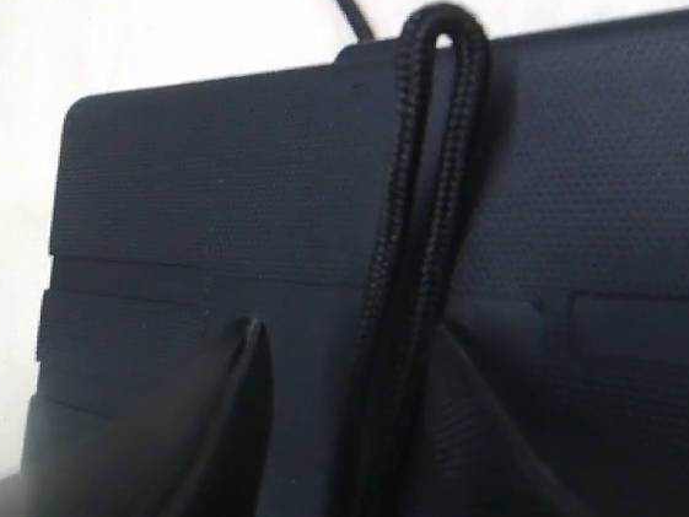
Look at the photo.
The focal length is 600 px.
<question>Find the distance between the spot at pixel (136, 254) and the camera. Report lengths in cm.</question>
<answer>about 19.6 cm</answer>
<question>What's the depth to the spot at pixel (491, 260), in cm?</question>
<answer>about 13.3 cm</answer>
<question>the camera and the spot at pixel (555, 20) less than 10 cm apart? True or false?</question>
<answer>false</answer>
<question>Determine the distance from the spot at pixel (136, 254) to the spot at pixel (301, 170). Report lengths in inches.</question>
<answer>about 2.7 in</answer>
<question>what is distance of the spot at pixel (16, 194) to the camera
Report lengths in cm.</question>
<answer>about 34.2 cm</answer>
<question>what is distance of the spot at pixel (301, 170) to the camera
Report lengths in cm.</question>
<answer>about 16.3 cm</answer>
